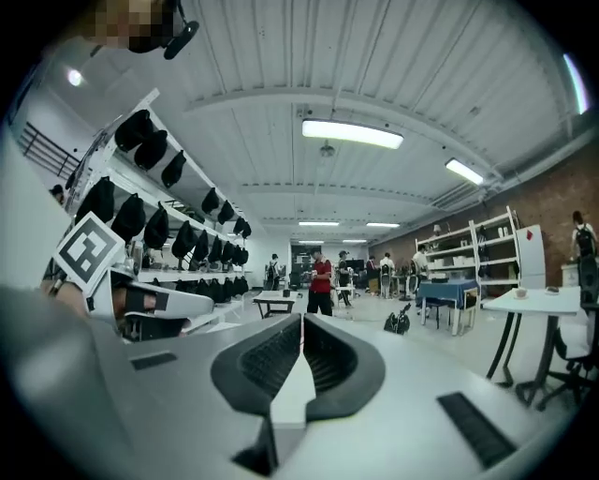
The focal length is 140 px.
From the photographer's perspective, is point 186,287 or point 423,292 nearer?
point 186,287

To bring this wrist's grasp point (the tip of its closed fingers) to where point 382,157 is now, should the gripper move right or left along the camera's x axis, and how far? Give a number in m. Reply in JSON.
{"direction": "right", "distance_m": 1.357}

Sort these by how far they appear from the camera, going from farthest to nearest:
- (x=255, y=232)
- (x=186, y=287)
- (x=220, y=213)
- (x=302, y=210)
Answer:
(x=255, y=232), (x=302, y=210), (x=220, y=213), (x=186, y=287)

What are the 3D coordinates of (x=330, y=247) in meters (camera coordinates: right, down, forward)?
(1.016, 0.153, 5.101)

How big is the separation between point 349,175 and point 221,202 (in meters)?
2.354

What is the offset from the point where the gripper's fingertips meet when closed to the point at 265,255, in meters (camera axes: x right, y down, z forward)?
(-1.313, 0.388, 4.719)

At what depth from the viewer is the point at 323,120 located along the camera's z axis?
1.197m

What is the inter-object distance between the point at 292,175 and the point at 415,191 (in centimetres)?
300.9

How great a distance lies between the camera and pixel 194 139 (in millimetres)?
1511

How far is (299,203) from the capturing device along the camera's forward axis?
3830 millimetres

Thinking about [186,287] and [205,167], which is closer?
[186,287]

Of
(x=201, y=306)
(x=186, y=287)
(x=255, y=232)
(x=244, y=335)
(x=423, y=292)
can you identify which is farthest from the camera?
(x=255, y=232)

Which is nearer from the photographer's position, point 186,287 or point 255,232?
point 186,287

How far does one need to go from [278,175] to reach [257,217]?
2.173 metres

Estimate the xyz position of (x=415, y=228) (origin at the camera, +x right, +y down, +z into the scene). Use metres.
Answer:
(3.826, -0.500, 4.077)

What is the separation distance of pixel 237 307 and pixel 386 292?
14.911 ft

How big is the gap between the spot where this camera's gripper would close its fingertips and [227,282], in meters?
1.616

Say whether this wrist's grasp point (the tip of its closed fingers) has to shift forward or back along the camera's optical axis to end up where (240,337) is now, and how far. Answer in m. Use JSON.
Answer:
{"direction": "back", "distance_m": 0.042}

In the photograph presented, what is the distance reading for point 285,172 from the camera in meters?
2.531

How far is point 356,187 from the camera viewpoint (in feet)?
9.697

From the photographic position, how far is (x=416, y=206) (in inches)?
138.73

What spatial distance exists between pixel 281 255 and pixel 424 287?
161.96 inches

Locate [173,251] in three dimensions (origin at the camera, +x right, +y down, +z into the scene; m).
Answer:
(-0.874, 0.060, 0.755)

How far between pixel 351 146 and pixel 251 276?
4.649 metres

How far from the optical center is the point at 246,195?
10.762 feet

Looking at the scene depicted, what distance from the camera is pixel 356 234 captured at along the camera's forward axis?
4884 millimetres

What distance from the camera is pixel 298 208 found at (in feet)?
13.525
